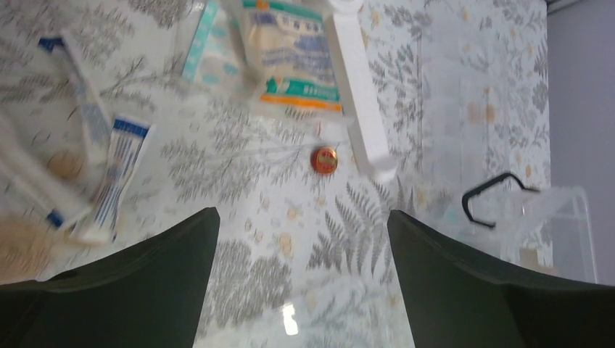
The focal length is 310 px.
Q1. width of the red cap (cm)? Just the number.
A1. 2.6

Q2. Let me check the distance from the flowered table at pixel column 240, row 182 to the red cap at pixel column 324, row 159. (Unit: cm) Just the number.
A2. 8.1

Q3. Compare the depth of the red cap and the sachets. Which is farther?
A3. red cap

